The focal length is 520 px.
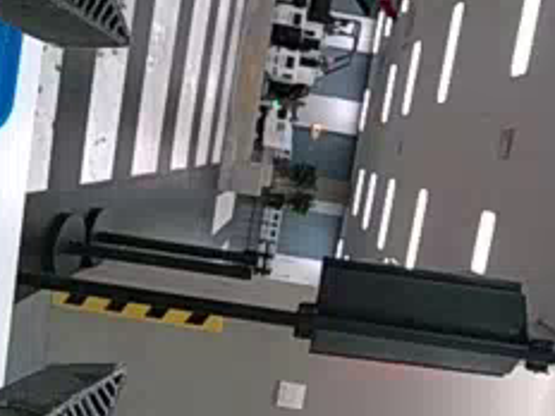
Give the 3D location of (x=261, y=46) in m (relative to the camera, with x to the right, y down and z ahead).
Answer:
(-0.199, -2.190, 7.033)

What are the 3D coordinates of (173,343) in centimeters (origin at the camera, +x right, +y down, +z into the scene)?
(-47.7, 62.7, 244.4)

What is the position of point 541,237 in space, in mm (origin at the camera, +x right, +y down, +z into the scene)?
(1774, 201, 3335)

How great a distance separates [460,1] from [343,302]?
5.994 m

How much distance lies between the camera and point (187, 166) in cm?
479.3

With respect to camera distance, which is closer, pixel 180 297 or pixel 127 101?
pixel 180 297

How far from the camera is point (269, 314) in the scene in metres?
1.649

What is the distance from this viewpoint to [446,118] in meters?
6.253

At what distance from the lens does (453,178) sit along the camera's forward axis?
5.539m

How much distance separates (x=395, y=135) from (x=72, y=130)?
282.60 inches

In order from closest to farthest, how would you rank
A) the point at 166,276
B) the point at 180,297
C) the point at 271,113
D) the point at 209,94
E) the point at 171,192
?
the point at 180,297, the point at 166,276, the point at 171,192, the point at 209,94, the point at 271,113

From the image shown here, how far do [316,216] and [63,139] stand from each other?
1035.5cm

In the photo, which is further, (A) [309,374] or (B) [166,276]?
(B) [166,276]

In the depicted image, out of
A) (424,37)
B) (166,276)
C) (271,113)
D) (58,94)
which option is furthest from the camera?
(271,113)

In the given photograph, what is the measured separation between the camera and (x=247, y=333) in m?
2.429

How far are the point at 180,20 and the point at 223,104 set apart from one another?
7.510 feet

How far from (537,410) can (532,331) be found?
71.3 cm

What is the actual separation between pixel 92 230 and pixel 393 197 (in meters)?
6.192

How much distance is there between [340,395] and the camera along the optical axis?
2.411 m

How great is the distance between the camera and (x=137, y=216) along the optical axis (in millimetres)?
3556

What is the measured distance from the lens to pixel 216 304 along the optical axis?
1.678 meters

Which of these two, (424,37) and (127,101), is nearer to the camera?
(127,101)

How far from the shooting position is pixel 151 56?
3268mm
